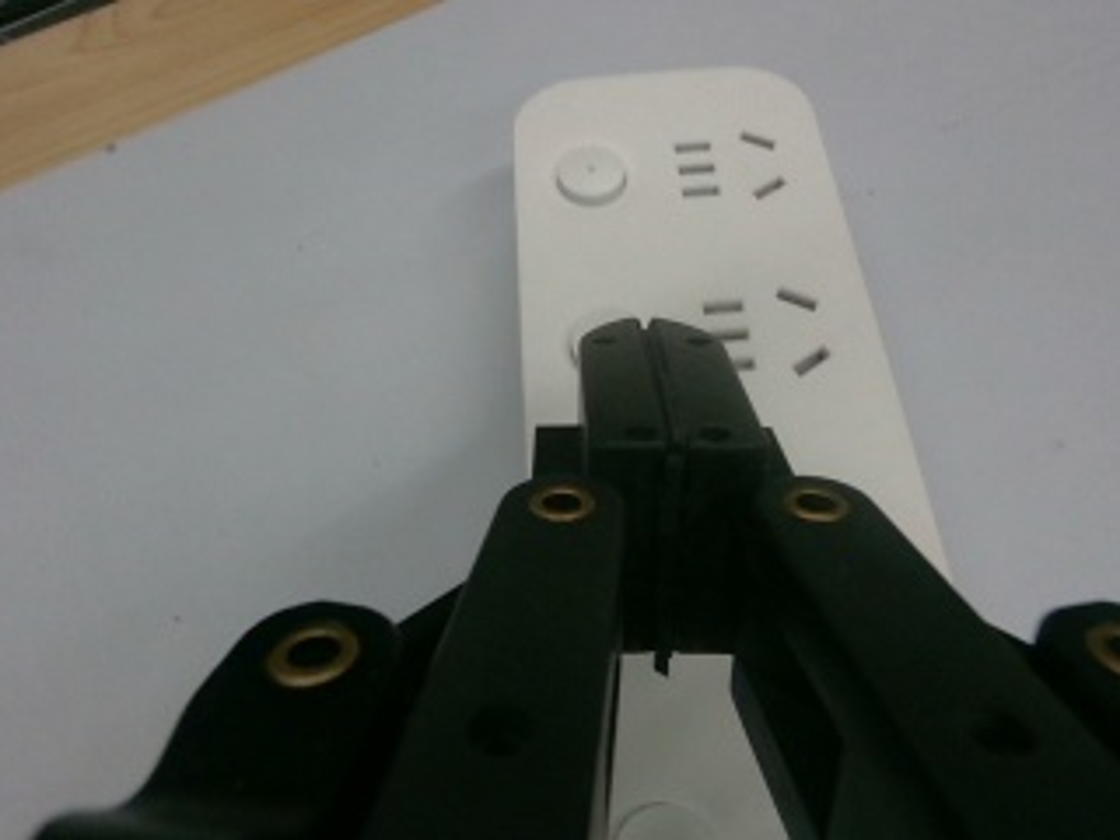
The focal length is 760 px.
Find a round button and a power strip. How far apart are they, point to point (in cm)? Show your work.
Round button: pixel (589, 169), depth: about 16.6 cm
Power strip: pixel (677, 197), depth: about 16.3 cm
Offset in the image plane: about 2.0 cm
Depth offset = 16.6 - 16.3 = 0.3 cm
Total distance = sqrt(offset in the image plane^2 + depth offset^2) = sqrt(2.0^2 + 0.3^2) = 2.0 cm
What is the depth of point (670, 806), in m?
0.099
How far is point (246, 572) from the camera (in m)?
0.158
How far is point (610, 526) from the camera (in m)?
0.073
